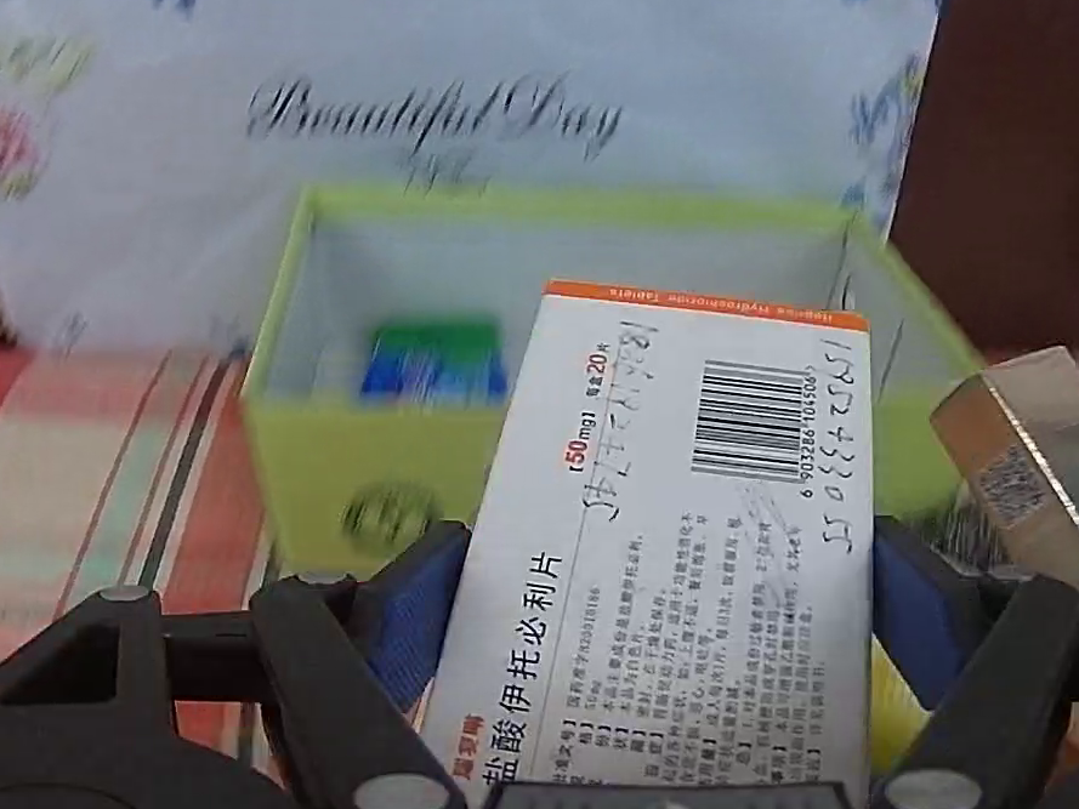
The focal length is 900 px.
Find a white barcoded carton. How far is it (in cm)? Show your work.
Pixel: (666, 581)
Edge pixels: (471, 544), (869, 555)
Size in pixels = √((869 - 471)² + (555 - 544)²) = 398 px
True size ≈ 6.1 cm
Depth = focal length × true size / size in pixels = 900 × 6.1 / 398 = 13.8 cm
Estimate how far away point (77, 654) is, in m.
0.08
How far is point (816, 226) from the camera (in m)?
0.46
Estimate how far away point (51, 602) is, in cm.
27.7
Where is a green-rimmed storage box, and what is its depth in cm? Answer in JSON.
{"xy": [357, 477], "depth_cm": 29.4}
